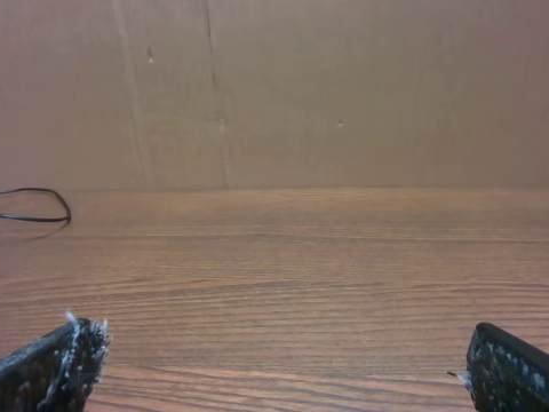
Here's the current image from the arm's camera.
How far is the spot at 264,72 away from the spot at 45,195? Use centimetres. Approximately 47.3 cm.
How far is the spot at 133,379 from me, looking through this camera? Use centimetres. Approximately 31.4 cm.
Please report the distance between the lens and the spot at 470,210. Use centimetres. Approximately 53.5 cm.
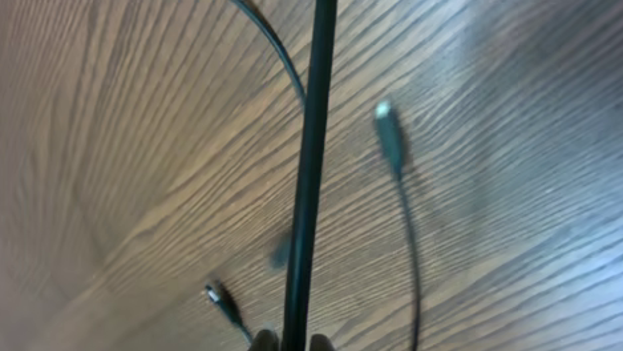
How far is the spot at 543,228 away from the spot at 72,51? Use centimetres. Approximately 33.5 cm.
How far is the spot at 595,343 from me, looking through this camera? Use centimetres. Approximately 24.2 cm.
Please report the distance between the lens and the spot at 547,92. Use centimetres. Approximately 20.1 cm.
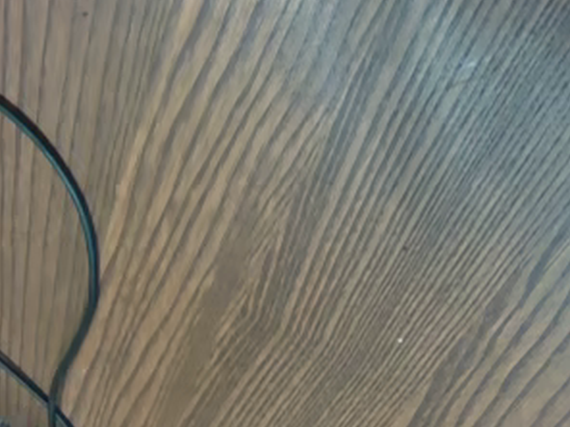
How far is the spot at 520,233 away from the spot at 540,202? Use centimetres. Approximately 1.5 cm.
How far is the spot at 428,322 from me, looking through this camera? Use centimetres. Approximately 26.4 cm.
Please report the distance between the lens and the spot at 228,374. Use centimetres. Approximately 32.1 cm.
